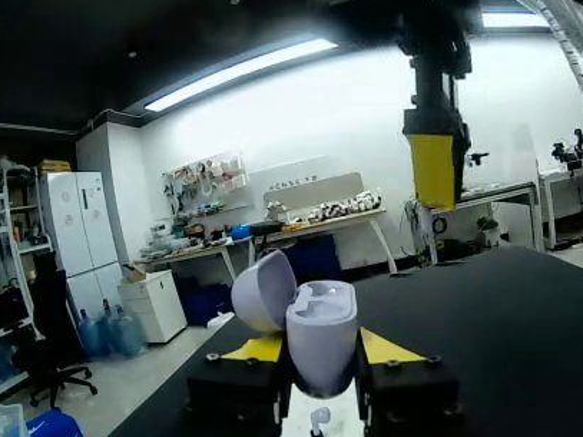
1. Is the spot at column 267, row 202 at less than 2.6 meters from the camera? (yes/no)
No.
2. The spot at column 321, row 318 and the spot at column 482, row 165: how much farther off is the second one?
2.50 meters.
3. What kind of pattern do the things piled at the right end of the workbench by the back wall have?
They have a mottled black-and-white pattern.
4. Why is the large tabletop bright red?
It isn't red; it's black.
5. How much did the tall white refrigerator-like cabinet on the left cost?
Can't tell from the photo.
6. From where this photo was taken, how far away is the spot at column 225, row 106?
3.39 meters.
